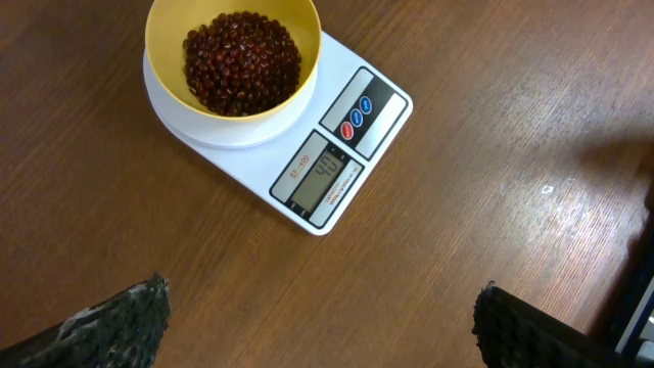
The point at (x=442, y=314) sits 29.6 cm from the camera.
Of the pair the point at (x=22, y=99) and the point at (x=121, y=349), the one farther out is the point at (x=22, y=99).
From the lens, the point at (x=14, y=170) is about 28.7 cm away.
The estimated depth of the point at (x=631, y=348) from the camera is 28.2 cm.
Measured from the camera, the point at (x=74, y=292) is 27.8 cm away.
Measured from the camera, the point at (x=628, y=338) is 28.4 cm away.
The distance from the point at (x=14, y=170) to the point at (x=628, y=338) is 55.4 cm.
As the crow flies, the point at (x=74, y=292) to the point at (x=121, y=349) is 26.8 cm.
